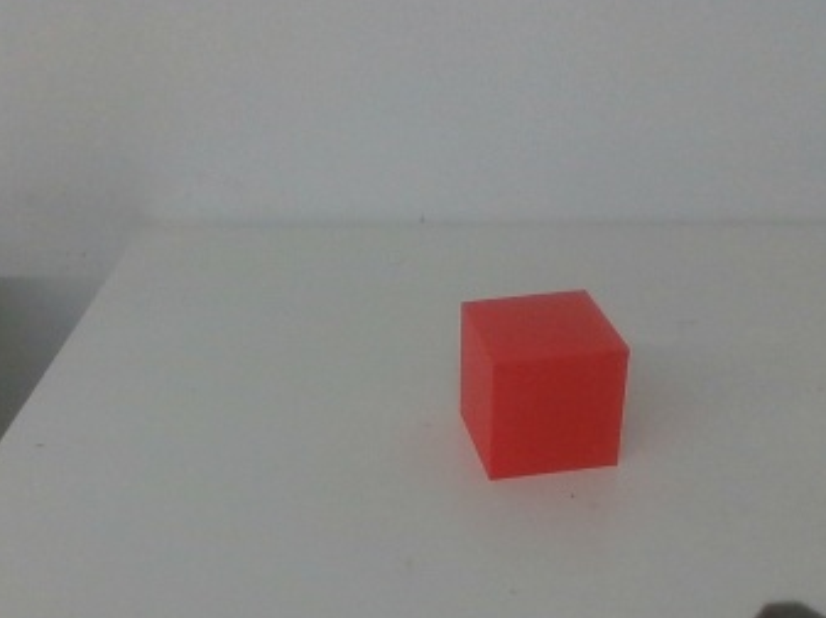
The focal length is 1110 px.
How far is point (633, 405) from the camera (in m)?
0.467
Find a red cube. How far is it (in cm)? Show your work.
Location: (545, 354)
Edges: (545, 295), (545, 472)
Size in pixels = 472 - 295 = 177 px
Real size ~ 6.9 cm
Depth = focal length * real size / size in pixels = 1110 * 6.9 / 177 = 43.3 cm
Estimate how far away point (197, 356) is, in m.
0.519
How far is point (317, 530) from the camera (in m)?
0.400
